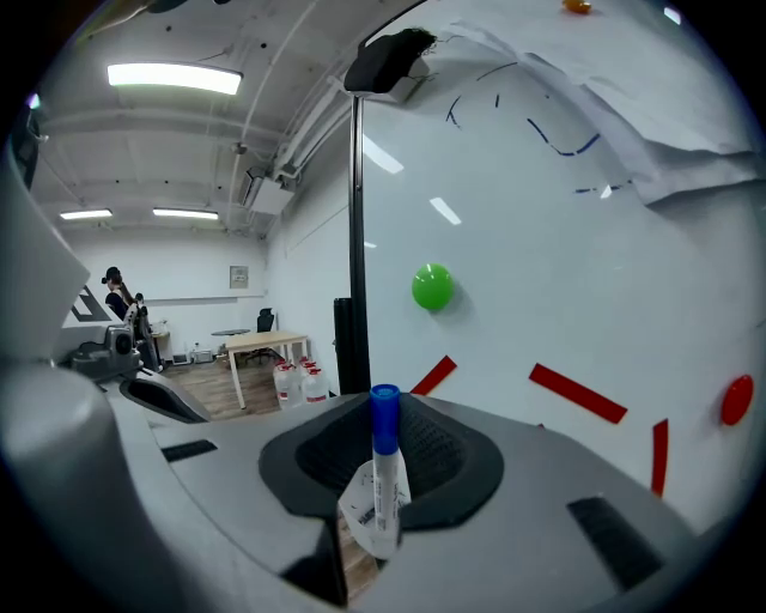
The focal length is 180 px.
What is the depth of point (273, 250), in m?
3.542
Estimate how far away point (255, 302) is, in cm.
381.9
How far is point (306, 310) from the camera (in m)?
2.344
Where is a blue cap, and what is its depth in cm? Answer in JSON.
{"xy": [384, 396], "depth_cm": 10.0}
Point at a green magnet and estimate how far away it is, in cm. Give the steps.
Location: (432, 284)
Edges: (432, 263), (432, 309)
Size in pixels = 309 - 263 = 46 px
Actual size: about 2.9 cm
Depth = focal length * actual size / size in pixels = 180 * 2.9 / 46 = 11.3 cm
